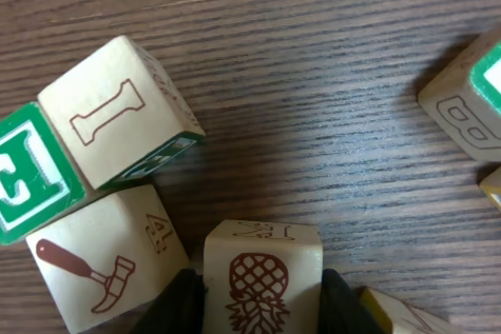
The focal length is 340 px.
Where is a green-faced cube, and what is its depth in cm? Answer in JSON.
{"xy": [21, 181], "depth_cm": 9.1}
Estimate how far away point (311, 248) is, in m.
0.087
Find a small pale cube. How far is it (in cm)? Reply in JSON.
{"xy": [115, 107], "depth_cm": 8.9}
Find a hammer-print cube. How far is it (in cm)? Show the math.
Position in the image: (108, 252)
Endpoints: (86, 206), (133, 306)
Apparent size = √((133 - 86)² + (306 - 206)²) = 110 px
Actual size ≈ 3.0 cm
Distance = focal length · actual size / apparent size = 340 · 3.0 / 110 = 9.3 cm
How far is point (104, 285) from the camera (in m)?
0.091
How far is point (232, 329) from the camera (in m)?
0.088
